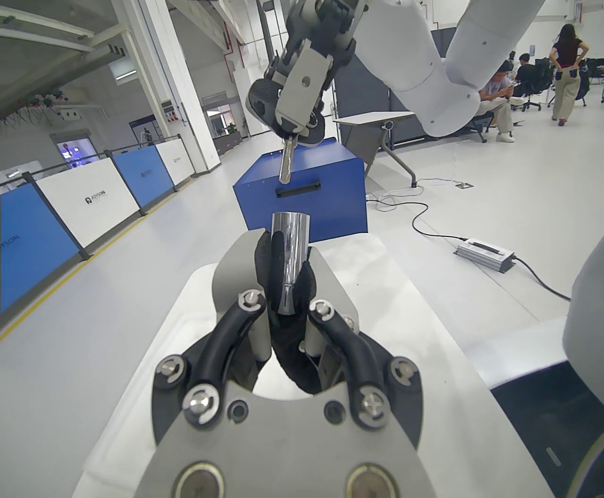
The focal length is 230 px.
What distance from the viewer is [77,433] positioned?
3.086 feet

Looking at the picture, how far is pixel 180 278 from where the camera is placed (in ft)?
6.257

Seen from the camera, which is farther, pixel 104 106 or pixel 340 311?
pixel 104 106

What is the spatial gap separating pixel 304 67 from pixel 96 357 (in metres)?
1.874

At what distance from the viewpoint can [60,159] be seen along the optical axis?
475.5 centimetres

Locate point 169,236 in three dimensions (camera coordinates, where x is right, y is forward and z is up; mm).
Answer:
(-1512, 2818, 200)

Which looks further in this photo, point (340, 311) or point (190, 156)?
point (190, 156)

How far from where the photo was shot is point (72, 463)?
822 mm

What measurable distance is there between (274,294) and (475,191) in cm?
266.3

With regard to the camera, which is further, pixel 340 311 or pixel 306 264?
pixel 306 264

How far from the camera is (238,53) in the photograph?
20.230 feet

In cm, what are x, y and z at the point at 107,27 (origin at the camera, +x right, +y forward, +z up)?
(-360.7, 392.8, 448.3)

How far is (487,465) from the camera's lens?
0.717ft

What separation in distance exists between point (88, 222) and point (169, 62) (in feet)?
11.982

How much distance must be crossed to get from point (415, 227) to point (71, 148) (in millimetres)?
7319

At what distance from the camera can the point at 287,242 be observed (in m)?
0.112

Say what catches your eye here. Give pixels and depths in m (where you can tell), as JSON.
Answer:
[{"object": "key", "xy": [285, 162]}, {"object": "lock", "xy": [291, 236], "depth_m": 0.114}]

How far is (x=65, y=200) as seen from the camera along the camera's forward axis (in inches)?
107.93
